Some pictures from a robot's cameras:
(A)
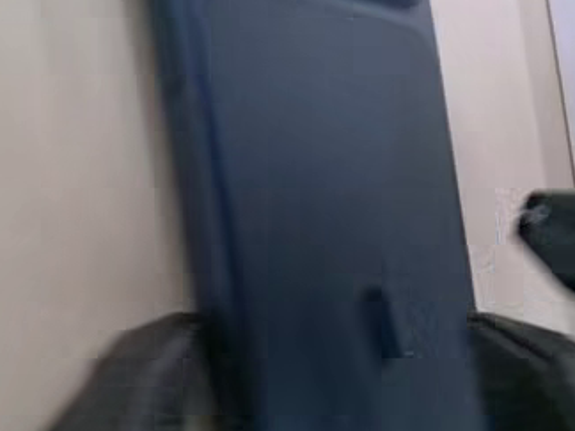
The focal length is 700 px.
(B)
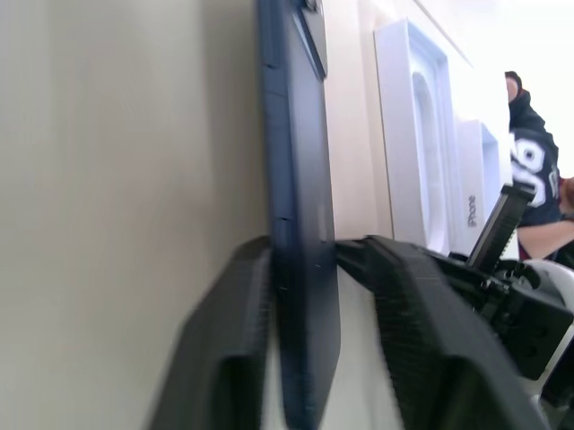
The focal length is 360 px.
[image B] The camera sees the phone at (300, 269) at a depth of 88 millimetres.
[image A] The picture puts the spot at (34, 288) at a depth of 90 millimetres.
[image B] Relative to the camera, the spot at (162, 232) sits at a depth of 103 millimetres.
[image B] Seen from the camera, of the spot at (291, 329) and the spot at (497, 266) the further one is the spot at (497, 266).
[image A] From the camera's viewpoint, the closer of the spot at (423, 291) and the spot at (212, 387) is the spot at (212, 387).
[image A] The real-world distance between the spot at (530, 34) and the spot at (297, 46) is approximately 125 millimetres.
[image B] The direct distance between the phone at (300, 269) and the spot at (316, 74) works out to 70 millimetres.
